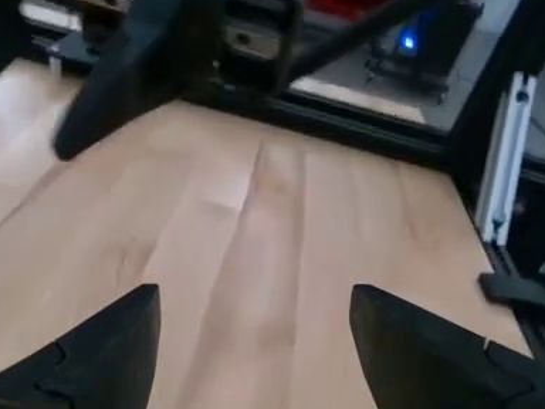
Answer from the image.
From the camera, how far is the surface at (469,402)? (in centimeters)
6.8 centimeters

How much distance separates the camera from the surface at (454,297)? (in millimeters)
322 millimeters

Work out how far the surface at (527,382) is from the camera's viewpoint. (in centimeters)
6.5 centimeters

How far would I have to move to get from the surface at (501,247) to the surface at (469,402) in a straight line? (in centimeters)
36.1 centimeters

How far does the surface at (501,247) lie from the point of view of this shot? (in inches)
15.5 inches

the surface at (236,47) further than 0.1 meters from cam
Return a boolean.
true

